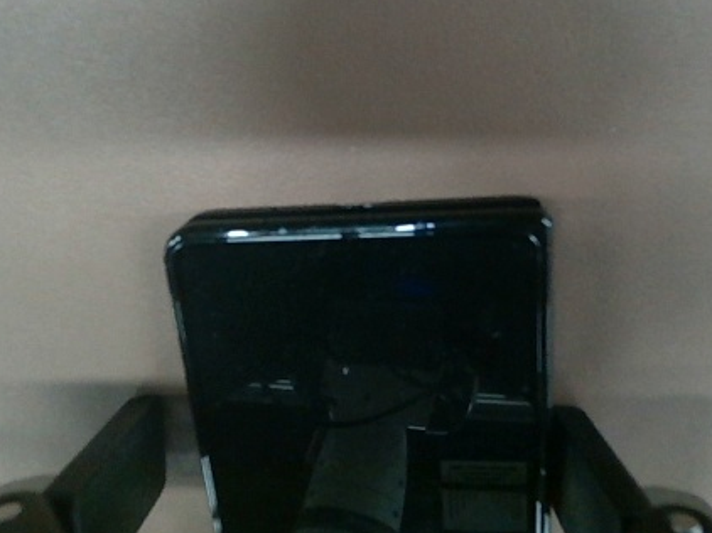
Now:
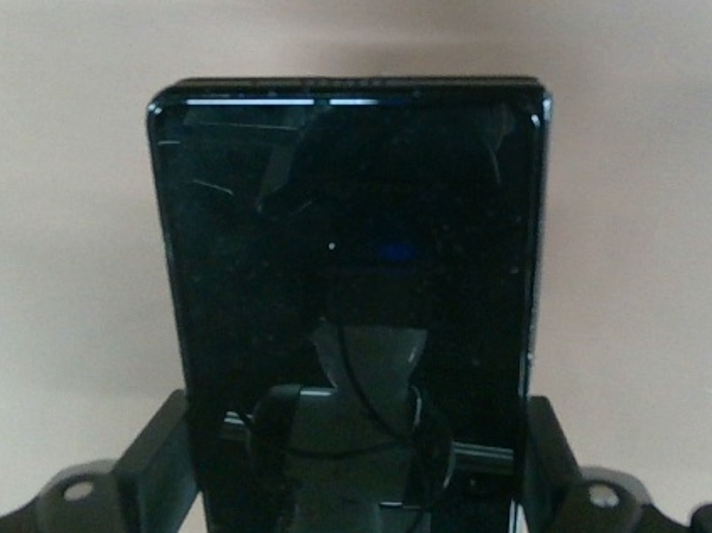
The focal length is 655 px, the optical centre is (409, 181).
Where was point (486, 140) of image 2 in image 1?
moved
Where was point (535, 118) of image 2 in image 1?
moved
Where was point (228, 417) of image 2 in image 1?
moved
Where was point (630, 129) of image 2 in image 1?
[160, 114]
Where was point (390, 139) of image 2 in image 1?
moved
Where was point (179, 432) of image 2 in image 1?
on the gripper
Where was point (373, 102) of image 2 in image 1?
moved
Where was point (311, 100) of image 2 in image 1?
moved
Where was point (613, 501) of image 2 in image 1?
on the gripper
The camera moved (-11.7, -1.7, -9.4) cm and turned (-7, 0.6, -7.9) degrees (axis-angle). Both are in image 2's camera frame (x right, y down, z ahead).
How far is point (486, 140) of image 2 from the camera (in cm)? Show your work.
Same point in image 1: it moved, so can't triangulate
Depth by eye ~ 11.6 cm
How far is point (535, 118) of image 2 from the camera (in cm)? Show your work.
Same point in image 1: it moved, so can't triangulate
Depth by eye ~ 11.5 cm
